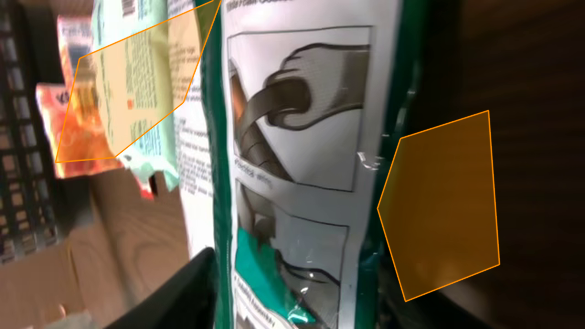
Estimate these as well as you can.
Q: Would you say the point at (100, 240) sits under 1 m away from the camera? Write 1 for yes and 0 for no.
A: 1
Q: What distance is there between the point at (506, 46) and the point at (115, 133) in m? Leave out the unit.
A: 0.187
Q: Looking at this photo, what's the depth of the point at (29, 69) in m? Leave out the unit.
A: 0.372
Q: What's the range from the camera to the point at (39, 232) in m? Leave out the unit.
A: 0.391
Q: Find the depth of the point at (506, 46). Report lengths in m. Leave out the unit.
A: 0.063
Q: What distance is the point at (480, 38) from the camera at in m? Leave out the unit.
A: 0.066
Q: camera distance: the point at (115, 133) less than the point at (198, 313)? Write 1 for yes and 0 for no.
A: 0
